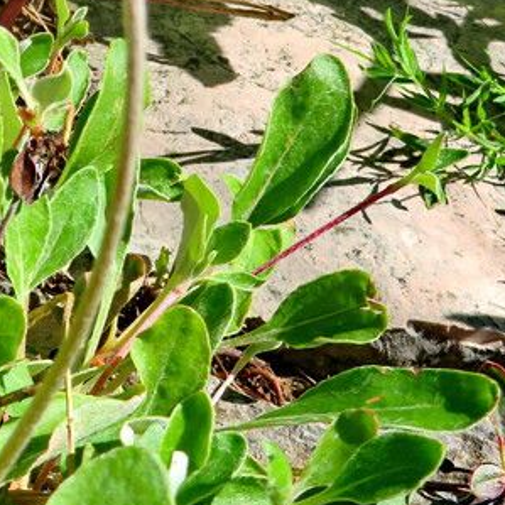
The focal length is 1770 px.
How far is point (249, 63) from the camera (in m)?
0.55
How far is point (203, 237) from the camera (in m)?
0.37
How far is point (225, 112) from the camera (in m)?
0.52
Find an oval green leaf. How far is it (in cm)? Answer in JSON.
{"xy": [394, 401], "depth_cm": 35.7}
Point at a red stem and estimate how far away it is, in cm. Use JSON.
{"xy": [257, 271], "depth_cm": 40.4}
